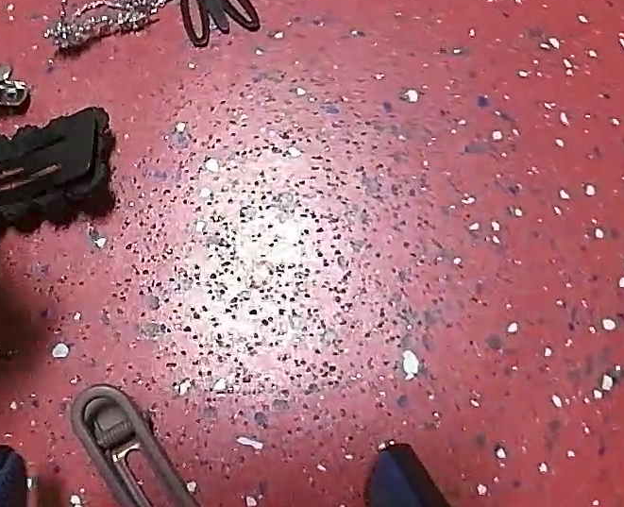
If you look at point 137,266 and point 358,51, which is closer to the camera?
point 137,266

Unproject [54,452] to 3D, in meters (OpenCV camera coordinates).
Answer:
(-0.062, 0.048, 0.125)

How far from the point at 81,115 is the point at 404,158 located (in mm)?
85

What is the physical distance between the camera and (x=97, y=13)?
160 mm

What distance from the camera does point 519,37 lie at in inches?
6.60

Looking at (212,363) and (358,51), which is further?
(358,51)

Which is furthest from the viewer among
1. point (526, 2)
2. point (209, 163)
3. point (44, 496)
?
point (526, 2)

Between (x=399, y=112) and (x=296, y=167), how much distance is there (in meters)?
0.034

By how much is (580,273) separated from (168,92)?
0.123 metres

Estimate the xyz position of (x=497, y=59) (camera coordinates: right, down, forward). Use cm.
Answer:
(5.8, -5.9, 16.4)

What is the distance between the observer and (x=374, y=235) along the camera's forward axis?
0.478 ft

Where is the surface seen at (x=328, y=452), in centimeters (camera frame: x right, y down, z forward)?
(0.5, 4.6, 13.0)

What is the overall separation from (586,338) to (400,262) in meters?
0.055

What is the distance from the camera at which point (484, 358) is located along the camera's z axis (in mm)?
139

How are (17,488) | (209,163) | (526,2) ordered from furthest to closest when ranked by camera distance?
1. (526,2)
2. (209,163)
3. (17,488)

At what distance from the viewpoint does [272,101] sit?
0.155 m

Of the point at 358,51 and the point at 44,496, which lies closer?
the point at 44,496

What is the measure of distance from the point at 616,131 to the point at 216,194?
0.405 feet

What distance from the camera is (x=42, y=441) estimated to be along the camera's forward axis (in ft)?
0.412

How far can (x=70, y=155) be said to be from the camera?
0.443 ft

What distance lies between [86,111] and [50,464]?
90mm

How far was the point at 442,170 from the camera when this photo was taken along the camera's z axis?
15.2cm

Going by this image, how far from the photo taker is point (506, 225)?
0.149m
